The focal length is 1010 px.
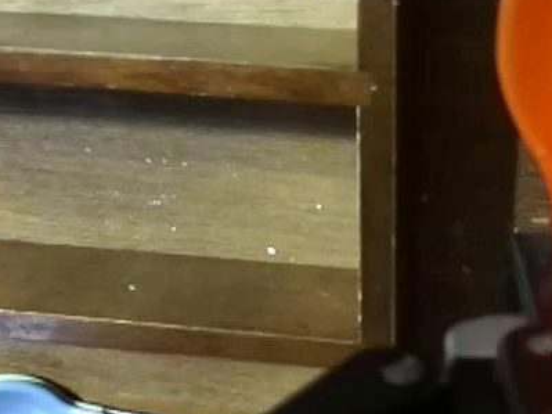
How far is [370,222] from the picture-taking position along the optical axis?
0.798 feet

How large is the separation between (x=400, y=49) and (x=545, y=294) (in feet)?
0.338

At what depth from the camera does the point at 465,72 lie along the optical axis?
0.269 meters

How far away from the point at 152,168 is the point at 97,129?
1.9cm

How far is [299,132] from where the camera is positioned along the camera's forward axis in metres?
0.286

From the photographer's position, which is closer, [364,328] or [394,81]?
[394,81]

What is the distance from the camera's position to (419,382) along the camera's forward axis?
0.116 metres

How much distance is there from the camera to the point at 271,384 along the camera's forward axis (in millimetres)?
317

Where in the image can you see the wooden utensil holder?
(378,200)

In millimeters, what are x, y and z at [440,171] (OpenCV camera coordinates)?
(47, -10, 282)

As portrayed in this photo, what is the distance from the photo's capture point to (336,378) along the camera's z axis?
119 millimetres

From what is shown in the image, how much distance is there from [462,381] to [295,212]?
0.172m

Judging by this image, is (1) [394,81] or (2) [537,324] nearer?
(2) [537,324]

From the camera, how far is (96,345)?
11.03 inches

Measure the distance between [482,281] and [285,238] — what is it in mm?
59

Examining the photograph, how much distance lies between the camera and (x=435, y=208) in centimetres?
28.7

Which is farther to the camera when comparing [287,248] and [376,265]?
[287,248]

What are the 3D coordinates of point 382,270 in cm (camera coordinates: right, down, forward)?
(2.6, 1.6, 24.7)
